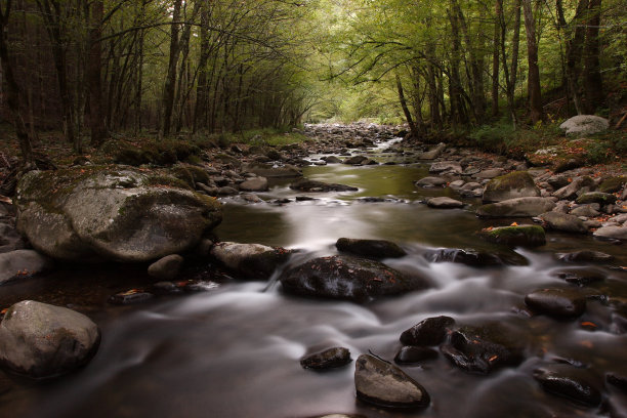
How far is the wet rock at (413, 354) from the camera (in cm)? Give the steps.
Endpoints: (395, 355), (437, 355)
Real size ≈ 33.6 cm
Size in the image = 437 - 395 = 42 px
Focal length ≈ 360 px
Depth = focal length * real size / size in the image = 360 * 33.6 / 42 = 288.0 cm
